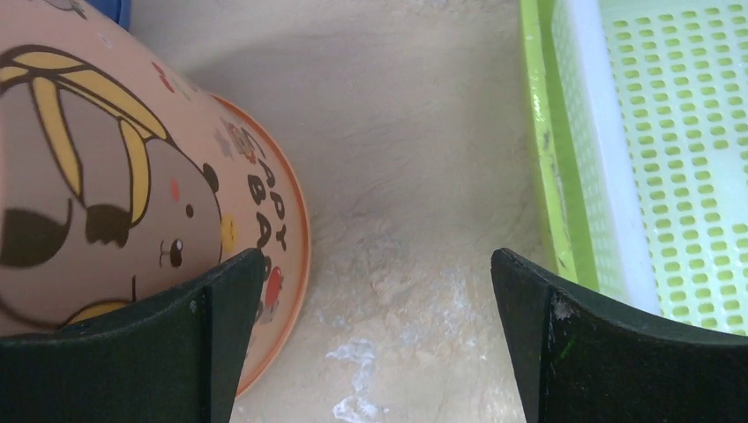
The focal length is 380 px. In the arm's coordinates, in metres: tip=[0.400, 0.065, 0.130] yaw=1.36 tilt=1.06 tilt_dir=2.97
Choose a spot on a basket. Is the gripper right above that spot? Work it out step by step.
Basket: pixel (637, 63)
Where the gripper would land: (390, 266)
Offset right in the image ≈ 0.175 m
Offset up in the image ≈ 0.140 m
Image right, in the arm's axes = (cos(yaw), sin(yaw)) = (cos(1.36), sin(1.36)) = (0.209, 0.978)
Image up, in the arm's axes = (-sin(yaw), cos(yaw)) = (-0.978, 0.209)
Move = offset right · image right + offset up · image up = 0.175 · (0.209, 0.978) + 0.140 · (-0.978, 0.209) = (-0.100, 0.200) m
Goal = tip + move = (0.400, 0.065) + (-0.100, 0.200) = (0.300, 0.265) m
Distance to move = √((-0.100)² + 0.200²) = 0.224 m
Lined up (within 0.02 m)? 0.224 ≥ 0.02, so no
